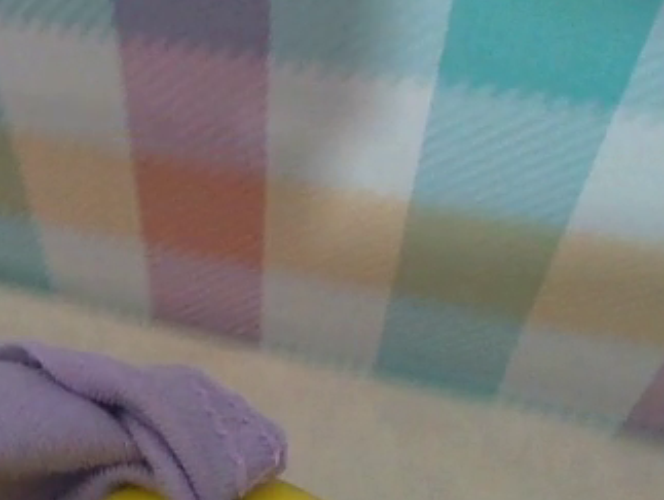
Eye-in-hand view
Pixel (360, 488) sits 54.9 centimetres from the camera.
The Euclidean distance from pixel (319, 416) to pixel (325, 352) measures 5.5 centimetres.
Pixel (181, 264) sits 57.6 centimetres from the camera.
The camera sees pixel (338, 217) at a depth of 51.2 centimetres.
Of the pair pixel (126, 81) and pixel (319, 416), the one farther out is pixel (319, 416).
